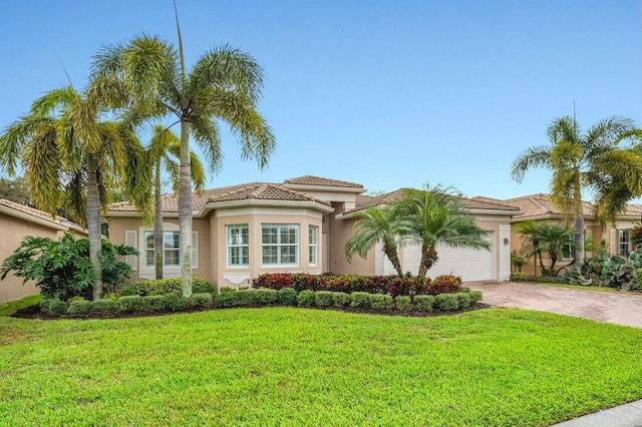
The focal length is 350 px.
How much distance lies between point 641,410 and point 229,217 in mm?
12704

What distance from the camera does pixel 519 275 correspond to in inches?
725

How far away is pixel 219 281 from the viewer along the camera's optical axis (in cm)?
1406

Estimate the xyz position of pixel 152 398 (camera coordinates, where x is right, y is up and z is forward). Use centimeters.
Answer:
(-214, -236, 447)

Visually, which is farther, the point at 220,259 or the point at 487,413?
the point at 220,259

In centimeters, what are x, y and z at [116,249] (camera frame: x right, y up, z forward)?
(-716, -125, 1230)

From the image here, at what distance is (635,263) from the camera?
47.1 feet

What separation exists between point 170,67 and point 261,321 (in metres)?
8.13

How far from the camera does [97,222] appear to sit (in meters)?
11.5

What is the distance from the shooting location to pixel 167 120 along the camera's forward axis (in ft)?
39.6

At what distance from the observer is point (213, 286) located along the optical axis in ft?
48.9

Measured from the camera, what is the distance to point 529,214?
21641mm

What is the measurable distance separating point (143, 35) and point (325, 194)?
11.3 m

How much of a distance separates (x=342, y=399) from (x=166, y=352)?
3683 mm

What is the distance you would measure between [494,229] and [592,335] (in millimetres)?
11089

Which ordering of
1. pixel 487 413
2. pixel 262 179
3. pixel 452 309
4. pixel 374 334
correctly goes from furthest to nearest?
pixel 262 179 → pixel 452 309 → pixel 374 334 → pixel 487 413

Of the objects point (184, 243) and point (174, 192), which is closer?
point (184, 243)

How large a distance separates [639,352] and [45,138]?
15564 mm

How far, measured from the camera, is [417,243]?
474 inches

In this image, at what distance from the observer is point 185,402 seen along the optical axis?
14.2 ft

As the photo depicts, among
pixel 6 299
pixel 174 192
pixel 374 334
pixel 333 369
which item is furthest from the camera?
pixel 174 192

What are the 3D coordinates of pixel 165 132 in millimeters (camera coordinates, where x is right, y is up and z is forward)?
(-5595, 2896, 12578)

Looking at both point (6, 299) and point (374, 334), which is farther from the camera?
point (6, 299)
